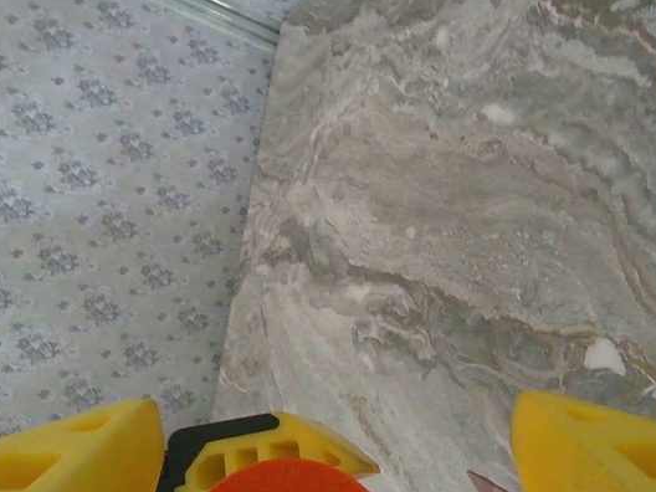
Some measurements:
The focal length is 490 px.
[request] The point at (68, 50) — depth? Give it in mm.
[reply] The point at (68, 50) has a depth from the camera of 643 mm.
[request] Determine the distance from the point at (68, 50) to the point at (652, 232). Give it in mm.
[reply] The direct distance between the point at (68, 50) and the point at (652, 232) works out to 699 mm.
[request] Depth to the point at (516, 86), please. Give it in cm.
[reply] From the viewpoint of this photo, the point at (516, 86) is 33.6 cm away.
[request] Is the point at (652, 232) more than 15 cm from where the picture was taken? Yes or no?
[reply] yes
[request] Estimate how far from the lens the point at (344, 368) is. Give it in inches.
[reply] Seen from the camera, the point at (344, 368) lies at a depth of 17.5 in.
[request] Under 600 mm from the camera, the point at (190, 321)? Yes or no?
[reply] no
